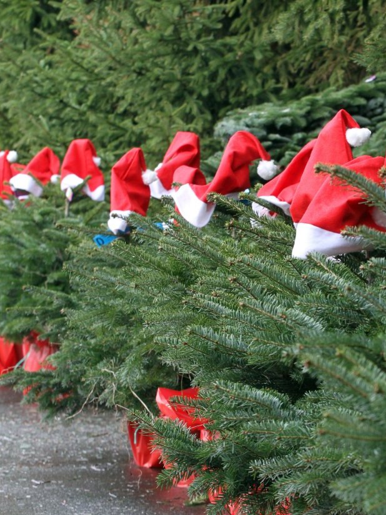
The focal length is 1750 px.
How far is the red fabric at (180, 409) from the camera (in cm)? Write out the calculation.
Edges: (155, 398), (198, 398)
Real span: about 20.8 cm
Span in the image = 198 - 155 = 43 px
Distance = focal length * real span / span in the image = 1750 * 20.8 / 43 = 846.5 cm
